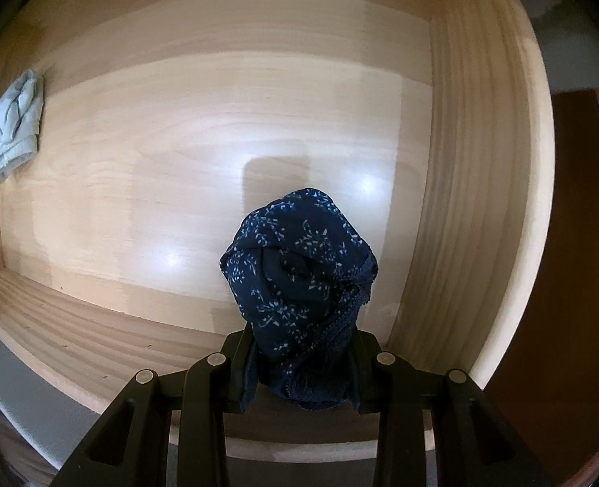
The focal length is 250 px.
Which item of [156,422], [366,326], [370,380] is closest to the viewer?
[156,422]

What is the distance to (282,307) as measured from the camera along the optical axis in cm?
8.6

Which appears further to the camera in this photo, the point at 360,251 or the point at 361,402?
the point at 360,251

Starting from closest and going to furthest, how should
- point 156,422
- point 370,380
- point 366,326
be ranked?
point 156,422
point 370,380
point 366,326

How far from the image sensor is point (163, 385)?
0.221ft

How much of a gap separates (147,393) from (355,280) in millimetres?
85

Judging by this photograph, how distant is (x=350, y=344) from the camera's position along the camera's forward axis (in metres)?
0.094

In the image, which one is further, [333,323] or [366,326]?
[366,326]

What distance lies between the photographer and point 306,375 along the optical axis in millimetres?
90

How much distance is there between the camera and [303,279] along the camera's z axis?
0.282 ft

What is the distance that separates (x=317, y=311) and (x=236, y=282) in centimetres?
3.3

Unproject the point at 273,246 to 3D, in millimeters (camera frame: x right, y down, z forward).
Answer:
(-9, 1, 87)

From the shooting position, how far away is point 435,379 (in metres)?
0.069

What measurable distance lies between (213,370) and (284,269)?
4.4 cm

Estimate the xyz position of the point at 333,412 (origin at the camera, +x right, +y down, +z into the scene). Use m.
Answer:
(0.017, 0.082, 0.099)

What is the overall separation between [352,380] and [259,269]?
5.5 centimetres

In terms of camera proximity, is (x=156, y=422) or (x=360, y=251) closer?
(x=156, y=422)

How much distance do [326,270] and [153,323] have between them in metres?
0.145

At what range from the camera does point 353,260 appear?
0.089 meters

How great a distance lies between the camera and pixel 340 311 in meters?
0.089

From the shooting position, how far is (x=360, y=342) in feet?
0.306

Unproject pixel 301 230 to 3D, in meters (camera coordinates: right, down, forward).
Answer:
(0.001, -0.004, 0.088)
